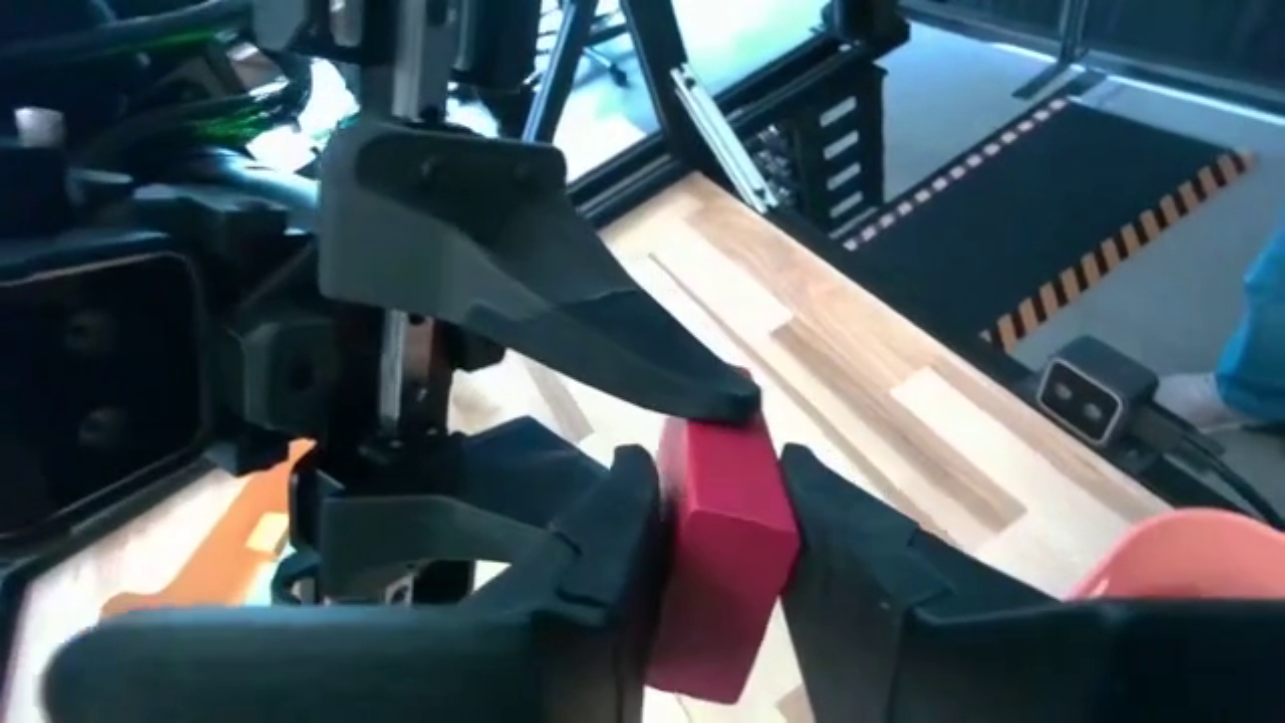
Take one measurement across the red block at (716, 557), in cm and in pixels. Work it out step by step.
Real size ≈ 1.5 cm
Edge pixels: (674, 556), (793, 561)
Size in pixels = √((793 − 674)² + (561 − 556)²) = 119 px
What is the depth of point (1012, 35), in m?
2.028
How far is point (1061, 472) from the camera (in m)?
0.369
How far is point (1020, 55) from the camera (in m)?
2.005
